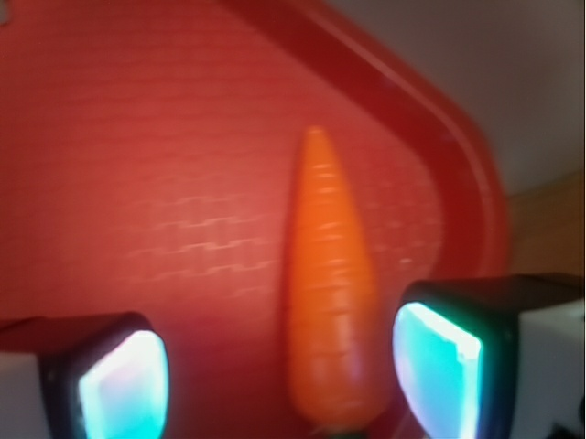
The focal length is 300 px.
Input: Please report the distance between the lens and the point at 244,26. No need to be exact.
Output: 13 centimeters
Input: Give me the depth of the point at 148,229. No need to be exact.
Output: 10 centimeters
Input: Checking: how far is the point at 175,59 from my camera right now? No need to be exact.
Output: 12 centimeters
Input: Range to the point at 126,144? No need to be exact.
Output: 11 centimeters
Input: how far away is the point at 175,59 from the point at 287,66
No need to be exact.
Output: 5 centimeters
